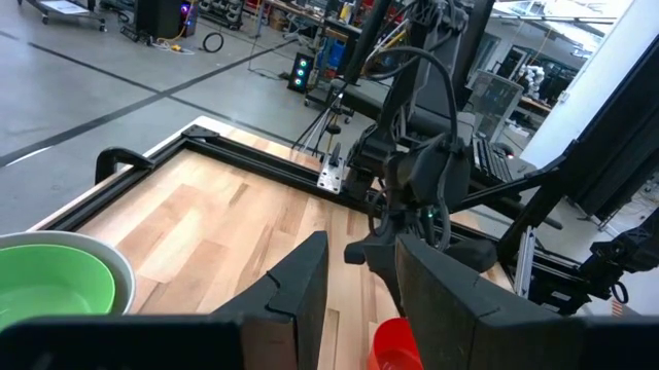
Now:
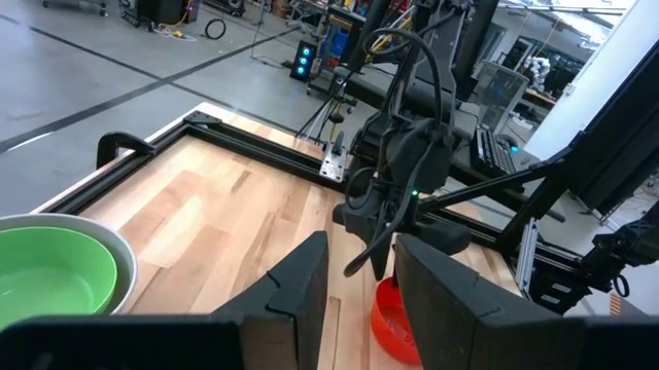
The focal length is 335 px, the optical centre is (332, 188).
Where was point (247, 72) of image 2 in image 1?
[245, 84]
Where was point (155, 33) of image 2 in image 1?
[154, 47]
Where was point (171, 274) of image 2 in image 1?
[169, 289]
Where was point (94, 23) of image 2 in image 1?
[93, 38]
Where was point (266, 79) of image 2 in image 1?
[263, 91]
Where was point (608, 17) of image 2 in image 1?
[599, 26]
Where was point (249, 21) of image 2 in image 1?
[247, 34]
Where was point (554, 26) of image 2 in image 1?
[547, 35]
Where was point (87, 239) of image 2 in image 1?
[84, 256]
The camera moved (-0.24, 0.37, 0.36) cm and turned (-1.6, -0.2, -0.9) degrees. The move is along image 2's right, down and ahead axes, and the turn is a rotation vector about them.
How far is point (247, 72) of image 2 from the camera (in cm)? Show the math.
Match in image 1: (245, 84)
Lens distortion: small
Without the rotation = (245, 84) rotated by (1.6, 0.2, 0.9) degrees = (247, 72)
Shift in x = 247 - 247 = 0 px, too small to triangulate
Depth by eye ≈ 388.0 cm
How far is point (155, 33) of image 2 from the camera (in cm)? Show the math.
Match in image 1: (154, 47)
Lens distortion: small
Without the rotation = (154, 47) rotated by (1.6, 0.2, 0.9) degrees = (156, 33)
Shift in x = 156 - 155 = 1 px, too small to triangulate
Depth by eye ≈ 381.0 cm
